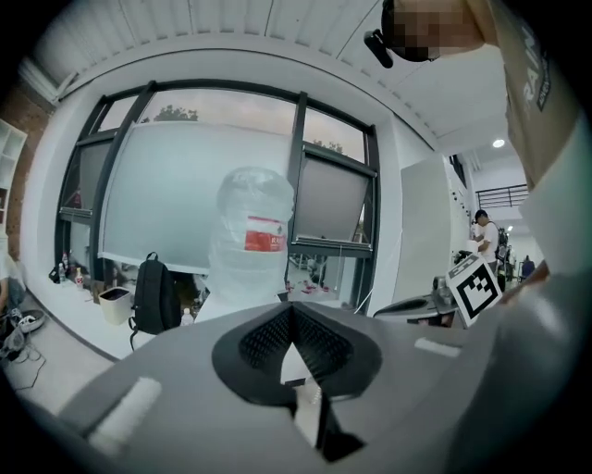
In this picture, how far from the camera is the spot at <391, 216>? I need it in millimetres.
1136 millimetres.
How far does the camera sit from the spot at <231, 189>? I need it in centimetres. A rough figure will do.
38 centimetres.
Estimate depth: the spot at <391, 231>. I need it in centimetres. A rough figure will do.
112 centimetres.
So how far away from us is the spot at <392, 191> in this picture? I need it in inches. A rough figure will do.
45 inches.
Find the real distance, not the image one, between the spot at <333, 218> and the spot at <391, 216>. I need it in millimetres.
559 millimetres.
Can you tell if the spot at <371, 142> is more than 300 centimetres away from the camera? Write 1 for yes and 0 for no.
0
